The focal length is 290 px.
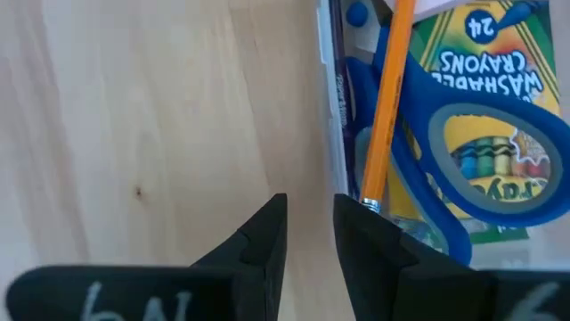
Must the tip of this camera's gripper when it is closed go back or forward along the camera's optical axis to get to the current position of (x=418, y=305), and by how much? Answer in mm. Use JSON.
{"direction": "back", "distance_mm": 57}

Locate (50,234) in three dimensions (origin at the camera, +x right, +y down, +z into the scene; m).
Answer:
(-0.115, 0.036, 0.142)

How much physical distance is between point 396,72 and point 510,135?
5.5 cm

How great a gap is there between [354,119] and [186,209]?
9.3 cm

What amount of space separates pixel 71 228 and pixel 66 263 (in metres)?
0.017

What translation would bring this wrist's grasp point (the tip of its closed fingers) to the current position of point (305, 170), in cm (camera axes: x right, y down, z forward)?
(0.2, -1.4, 4.4)

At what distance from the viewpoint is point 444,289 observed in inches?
1.77

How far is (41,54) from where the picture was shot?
0.482 feet

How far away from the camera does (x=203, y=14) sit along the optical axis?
0.505 feet

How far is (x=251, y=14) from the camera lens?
0.156 meters

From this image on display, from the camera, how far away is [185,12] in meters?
0.153

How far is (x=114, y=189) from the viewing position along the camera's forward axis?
14.5 centimetres

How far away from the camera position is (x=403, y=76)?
123mm

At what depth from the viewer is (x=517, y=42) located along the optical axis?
123mm

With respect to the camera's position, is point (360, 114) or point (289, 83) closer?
point (360, 114)

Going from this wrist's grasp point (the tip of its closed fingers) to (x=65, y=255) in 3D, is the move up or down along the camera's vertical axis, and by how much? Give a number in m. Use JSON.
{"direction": "down", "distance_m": 0.028}

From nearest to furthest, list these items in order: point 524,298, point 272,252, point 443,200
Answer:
point 524,298 → point 272,252 → point 443,200

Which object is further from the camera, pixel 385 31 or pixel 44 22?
pixel 44 22

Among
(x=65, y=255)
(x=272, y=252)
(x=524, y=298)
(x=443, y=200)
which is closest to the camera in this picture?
(x=524, y=298)

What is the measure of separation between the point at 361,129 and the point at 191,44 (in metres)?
0.099

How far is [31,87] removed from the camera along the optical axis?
0.478 feet

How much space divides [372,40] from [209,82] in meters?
0.083

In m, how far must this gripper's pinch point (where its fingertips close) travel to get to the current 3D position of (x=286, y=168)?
0.046

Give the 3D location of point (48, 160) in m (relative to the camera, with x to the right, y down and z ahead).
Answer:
(-0.117, 0.000, 0.144)

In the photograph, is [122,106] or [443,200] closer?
[443,200]

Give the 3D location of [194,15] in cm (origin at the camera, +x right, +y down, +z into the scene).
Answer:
(-4.7, -7.8, 15.4)

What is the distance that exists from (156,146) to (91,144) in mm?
33
